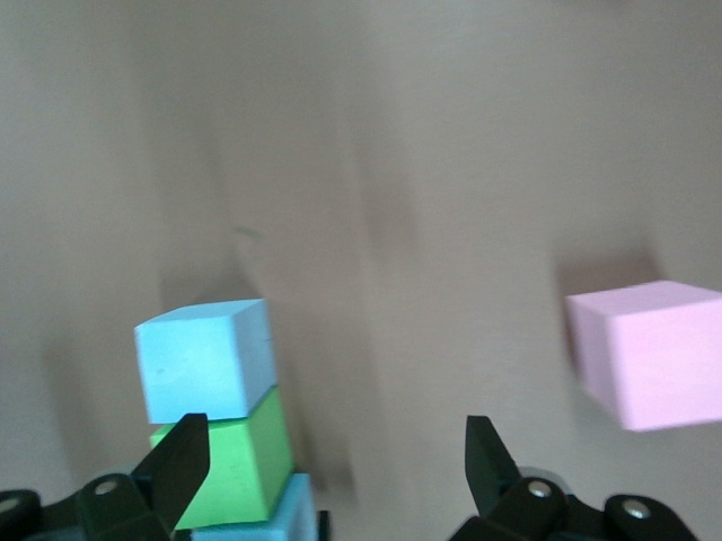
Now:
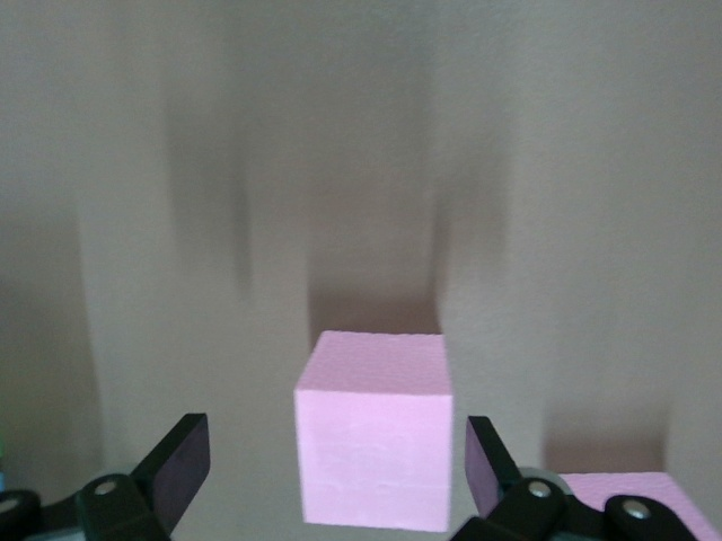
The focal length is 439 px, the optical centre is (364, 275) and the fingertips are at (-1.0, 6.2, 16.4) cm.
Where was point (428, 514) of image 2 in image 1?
out of view
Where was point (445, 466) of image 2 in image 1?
out of view
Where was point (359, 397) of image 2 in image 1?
[660, 312]
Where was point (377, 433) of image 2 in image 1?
[679, 338]
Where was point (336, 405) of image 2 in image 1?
[644, 322]
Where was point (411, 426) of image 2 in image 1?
[704, 327]
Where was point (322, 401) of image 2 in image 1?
[632, 322]
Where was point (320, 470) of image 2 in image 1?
[640, 380]
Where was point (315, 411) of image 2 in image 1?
[628, 331]
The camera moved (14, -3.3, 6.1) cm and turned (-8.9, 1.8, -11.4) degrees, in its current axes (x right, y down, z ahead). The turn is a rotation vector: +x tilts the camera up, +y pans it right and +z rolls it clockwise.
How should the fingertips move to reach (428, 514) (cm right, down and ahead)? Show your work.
Match in image 1: out of view, so can't triangulate
Depth ~ 17.2 cm
Right of the camera = (x - centre x) * depth / focal length = (428 - 364) * 17.2 / 439 = 2.5 cm
Down from the camera = (y - centre y) * depth / focal length = (514 - 275) * 17.2 / 439 = 9.4 cm
Offset = (right, down, depth) - fingertips = (2.5, 9.4, 17.2) - (-1.0, 6.2, 16.4) = (3.5, 3.2, 0.8) cm
Is that point where the fingertips would close? no
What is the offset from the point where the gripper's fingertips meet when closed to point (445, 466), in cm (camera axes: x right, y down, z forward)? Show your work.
Match in image 1: out of view, so can't triangulate
Depth ~ 16.6 cm
Right of the camera = (x - centre x) * depth / focal length = (445 - 364) * 16.6 / 439 = 3.1 cm
Down from the camera = (y - centre y) * depth / focal length = (466 - 275) * 16.6 / 439 = 7.2 cm
Offset = (right, down, depth) - fingertips = (3.1, 7.2, 16.6) - (-1.0, 6.2, 16.4) = (4.1, 1.0, 0.2) cm
Is that point where the fingertips would close? maybe
